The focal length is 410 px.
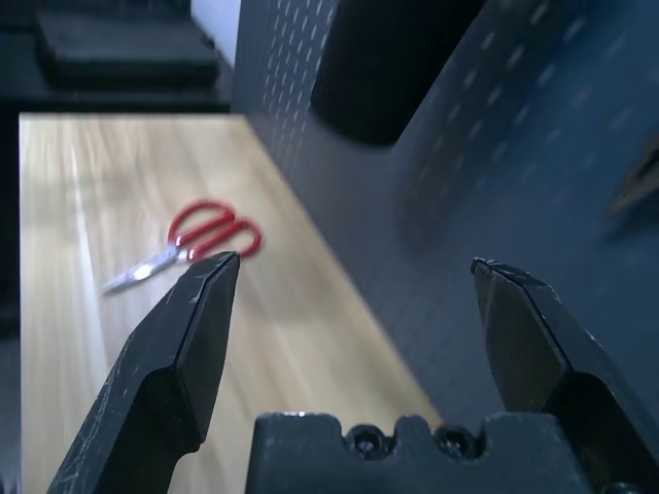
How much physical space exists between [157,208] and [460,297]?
329mm

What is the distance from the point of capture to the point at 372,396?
1.135 ft

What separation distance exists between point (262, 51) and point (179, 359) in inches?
21.79

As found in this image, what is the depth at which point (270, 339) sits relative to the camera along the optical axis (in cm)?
36.3

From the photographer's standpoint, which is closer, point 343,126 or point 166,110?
point 343,126

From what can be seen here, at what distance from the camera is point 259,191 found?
519 mm

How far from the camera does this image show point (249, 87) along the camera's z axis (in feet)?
1.99

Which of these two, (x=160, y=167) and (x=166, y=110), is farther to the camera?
(x=166, y=110)

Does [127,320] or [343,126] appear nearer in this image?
[343,126]

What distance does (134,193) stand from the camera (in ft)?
1.49

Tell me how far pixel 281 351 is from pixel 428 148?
209 mm

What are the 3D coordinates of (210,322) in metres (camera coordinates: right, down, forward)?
(-0.028, 0.019, 0.098)

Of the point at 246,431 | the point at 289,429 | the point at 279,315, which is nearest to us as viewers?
the point at 289,429

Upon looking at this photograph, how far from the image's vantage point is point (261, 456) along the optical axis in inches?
2.23

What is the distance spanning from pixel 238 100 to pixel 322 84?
1.514ft

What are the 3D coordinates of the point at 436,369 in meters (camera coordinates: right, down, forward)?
(0.093, 0.107, 0.341)

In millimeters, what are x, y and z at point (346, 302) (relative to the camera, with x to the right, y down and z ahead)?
(22, 61, 420)

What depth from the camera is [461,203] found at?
29.5cm

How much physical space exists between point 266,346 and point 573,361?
30.3 cm

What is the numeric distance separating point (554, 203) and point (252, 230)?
30.9 cm

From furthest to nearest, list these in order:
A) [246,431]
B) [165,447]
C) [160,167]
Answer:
[160,167] > [246,431] > [165,447]

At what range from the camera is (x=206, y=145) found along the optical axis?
56.4 centimetres

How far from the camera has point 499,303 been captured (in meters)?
0.11
